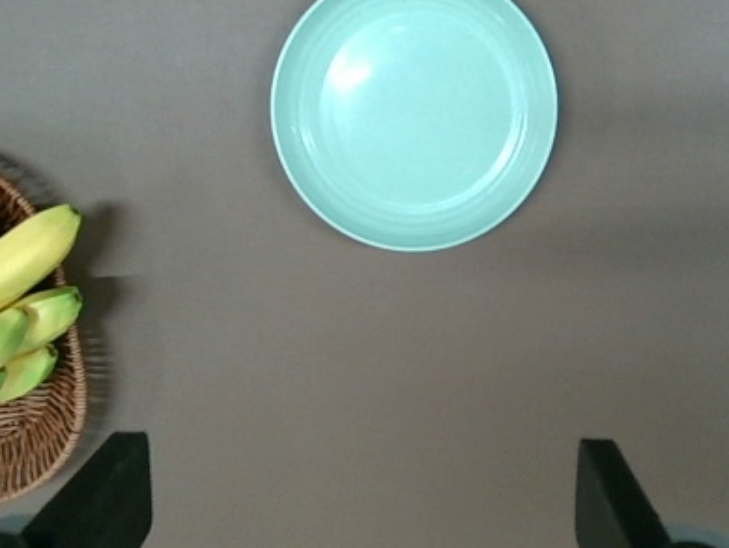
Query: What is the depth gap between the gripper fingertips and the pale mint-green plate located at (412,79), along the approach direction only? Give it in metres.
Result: 0.365 m along the approach axis.
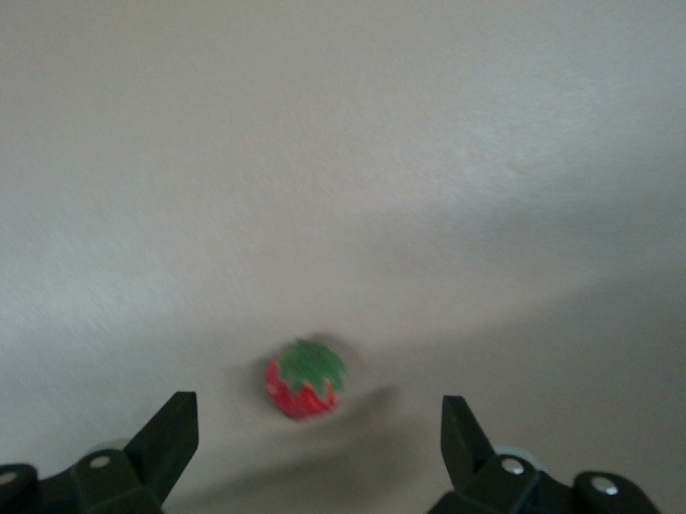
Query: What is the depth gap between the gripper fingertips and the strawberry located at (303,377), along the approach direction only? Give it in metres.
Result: 0.008 m along the approach axis.
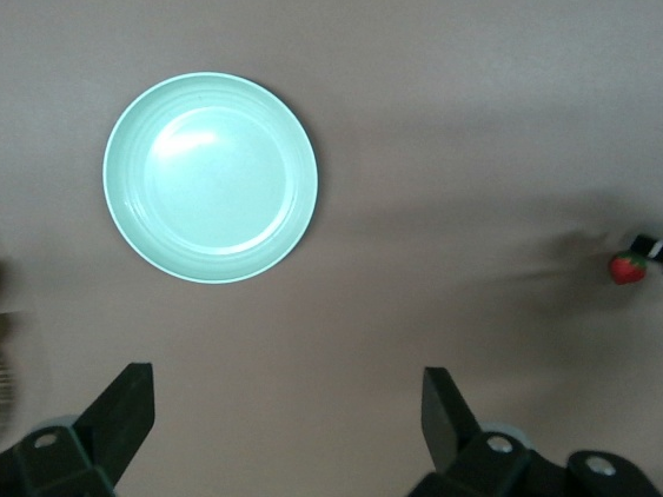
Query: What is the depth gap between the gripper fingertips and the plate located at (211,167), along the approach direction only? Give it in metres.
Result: 0.288 m along the approach axis.
